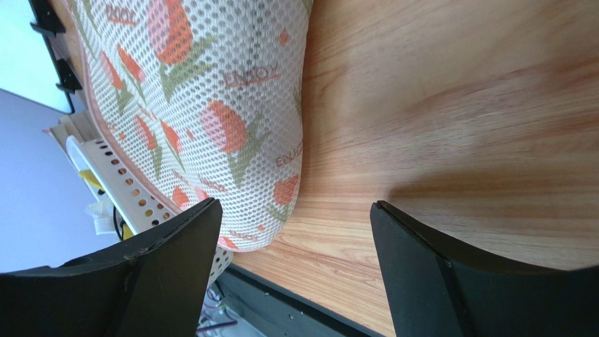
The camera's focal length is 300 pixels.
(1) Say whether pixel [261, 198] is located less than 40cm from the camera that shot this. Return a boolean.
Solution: True
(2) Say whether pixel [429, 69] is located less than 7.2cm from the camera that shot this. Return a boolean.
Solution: False
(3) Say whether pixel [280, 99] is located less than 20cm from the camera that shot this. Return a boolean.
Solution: True
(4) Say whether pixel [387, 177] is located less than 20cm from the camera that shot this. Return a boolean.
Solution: True
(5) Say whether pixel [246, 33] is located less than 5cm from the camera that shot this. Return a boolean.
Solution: False
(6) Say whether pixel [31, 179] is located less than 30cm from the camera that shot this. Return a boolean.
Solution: False
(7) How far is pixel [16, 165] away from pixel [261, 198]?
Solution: About 81.1cm
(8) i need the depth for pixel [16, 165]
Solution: About 68.6cm
